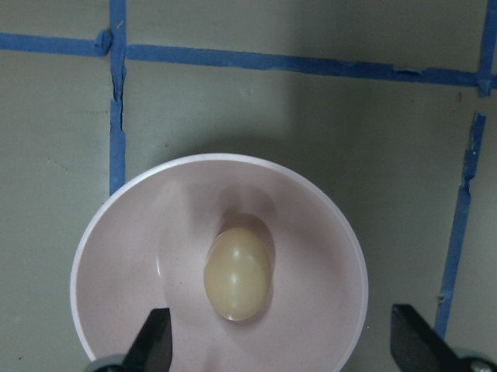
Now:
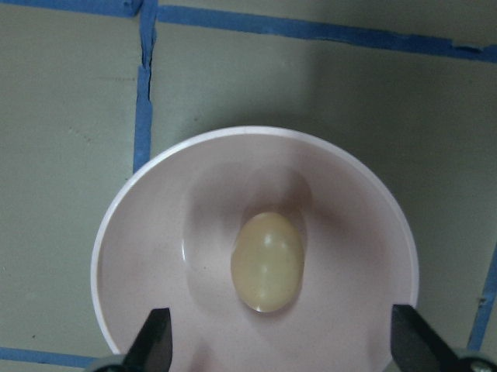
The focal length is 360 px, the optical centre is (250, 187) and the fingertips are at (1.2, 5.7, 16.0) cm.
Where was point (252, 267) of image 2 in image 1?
[224, 280]
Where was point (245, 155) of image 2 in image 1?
[211, 177]
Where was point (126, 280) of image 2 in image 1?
[105, 297]
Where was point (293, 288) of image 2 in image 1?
[262, 297]
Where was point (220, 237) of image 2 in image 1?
[193, 253]
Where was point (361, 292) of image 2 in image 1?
[324, 298]
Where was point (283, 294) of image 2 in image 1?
[253, 303]
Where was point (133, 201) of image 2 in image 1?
[109, 223]
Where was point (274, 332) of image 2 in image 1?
[248, 338]
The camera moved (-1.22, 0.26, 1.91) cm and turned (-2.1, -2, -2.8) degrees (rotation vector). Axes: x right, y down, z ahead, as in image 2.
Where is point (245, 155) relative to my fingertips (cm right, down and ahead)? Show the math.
In image 1: (211, 177)
Lens distortion: small
Corrected for the turn = (211, 177) rotated by (2.1, 2, 2.8) degrees = (224, 162)
Shift in x = 224 - 245 = -21 px
Pixels from centre = 224 - 250 = -26 px
Depth = (focal length * move right - pixels from centre * move ahead) / shift = (360 * (-1.22) - (-26) * 1.91) / (-21) = (-439.2 - (-49.66)) / (-21) = -389.54 / (-21) = 18.5 cm
Right of the camera = (x - centre x) * depth / focal length = (245 - 250) * 18.5 / 360 = -0.3 cm
Down from the camera = (y - centre y) * depth / focal length = (155 - 187) * 18.5 / 360 = -1.6 cm
From the fingertips = (right, down, depth) - fingertips = (-0.3, -1.6, 18.5) - (1.2, 5.7, 16.0) = (-1.5, -7.3, 2.5) cm
Is that point where the fingertips would close? no
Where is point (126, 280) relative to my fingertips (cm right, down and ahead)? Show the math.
In image 1: (105, 297)
Lens distortion: small
Corrected for the turn = (105, 297) rotated by (2.1, 2, 2.8) degrees = (116, 275)
Shift in x = 116 - 126 = -10 px
Pixels from centre = 116 - 250 = -134 px
Depth = (focal length * move right - pixels from centre * move ahead) / shift = (360 * (-1.22) - (-134) * 1.91) / (-10) = (-439.2 - (-255.94)) / (-10) = -183.26 / (-10) = 18.3 cm
Right of the camera = (x - centre x) * depth / focal length = (126 - 250) * 18.3 / 360 = -6.3 cm
Down from the camera = (y - centre y) * depth / focal length = (280 - 187) * 18.3 / 360 = 4.7 cm
From the fingertips = (right, down, depth) - fingertips = (-6.3, 4.7, 18.3) - (1.2, 5.7, 16.0) = (-7.5, -1.0, 2.3) cm
Is that point where the fingertips would close? no
